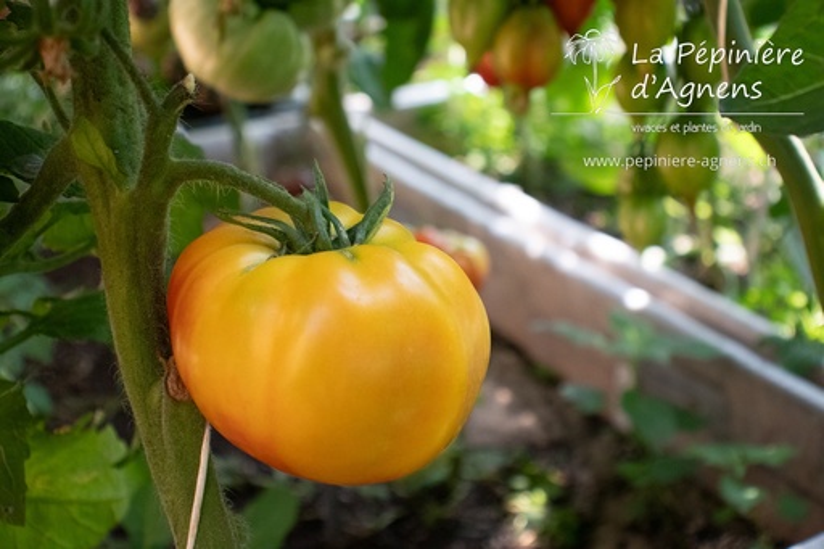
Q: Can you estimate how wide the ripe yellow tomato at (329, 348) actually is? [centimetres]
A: 9.1
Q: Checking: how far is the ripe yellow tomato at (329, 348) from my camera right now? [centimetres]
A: 44.2
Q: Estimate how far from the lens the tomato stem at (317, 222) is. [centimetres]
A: 45.7
